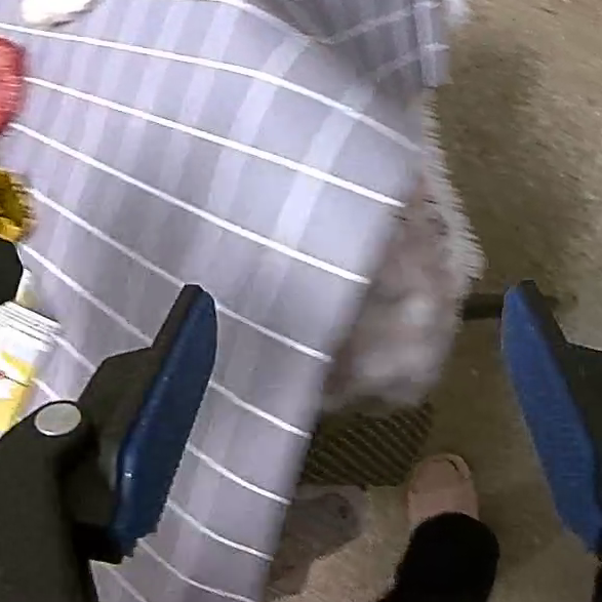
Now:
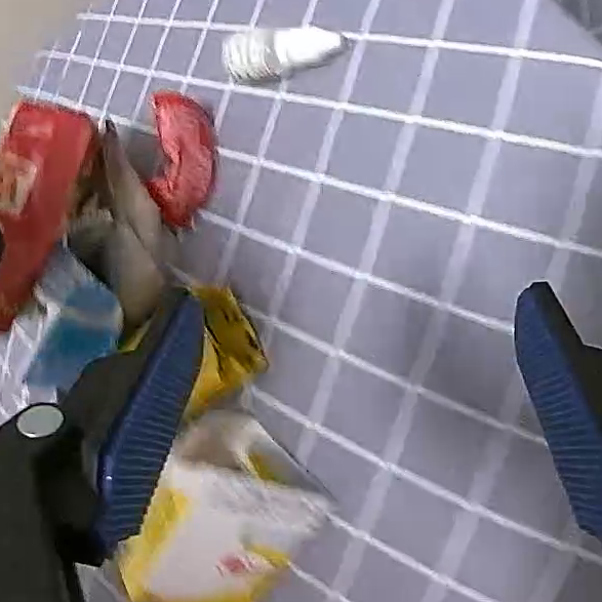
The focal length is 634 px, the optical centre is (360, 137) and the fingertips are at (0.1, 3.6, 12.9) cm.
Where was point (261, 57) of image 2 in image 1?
[50, 8]
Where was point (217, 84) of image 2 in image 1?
[30, 30]
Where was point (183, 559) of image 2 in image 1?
out of view
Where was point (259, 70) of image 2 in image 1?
[50, 18]
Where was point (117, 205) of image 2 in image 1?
out of view
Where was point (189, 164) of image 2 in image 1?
[3, 87]
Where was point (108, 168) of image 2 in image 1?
out of view
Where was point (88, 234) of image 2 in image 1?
out of view
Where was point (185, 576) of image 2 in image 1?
out of view
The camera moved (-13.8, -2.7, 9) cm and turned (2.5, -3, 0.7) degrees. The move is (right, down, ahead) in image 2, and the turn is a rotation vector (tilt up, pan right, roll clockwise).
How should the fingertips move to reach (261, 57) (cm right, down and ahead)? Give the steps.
Match in image 1: (50, 8)
Lens distortion: too large to triangulate
Depth by eye ≈ 29.5 cm
Right of the camera = (x - centre x) × depth / focal length = (261 - 360) × 29.5 / 634 = -4.6 cm
Down from the camera = (y - centre y) × depth / focal length = (57 - 137) × 29.5 / 634 = -3.7 cm
Offset = (right, down, depth) - fingertips = (-4.6, -3.7, 29.5) - (0.1, 3.6, 12.9) = (-4.7, -7.3, 16.6) cm
Is that point where the fingertips would close? no
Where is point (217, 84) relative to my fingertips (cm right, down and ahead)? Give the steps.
Match in image 1: (30, 30)
Lens distortion: too large to triangulate
Depth by eye ≈ 33.5 cm
Right of the camera = (x - centre x) × depth / focal length = (217 - 360) × 33.5 / 634 = -7.6 cm
Down from the camera = (y - centre y) × depth / focal length = (84 - 137) × 33.5 / 634 = -2.8 cm
Offset = (right, down, depth) - fingertips = (-7.6, -2.8, 33.5) - (0.1, 3.6, 12.9) = (-7.7, -6.4, 20.6) cm
Is that point where the fingertips would close? no
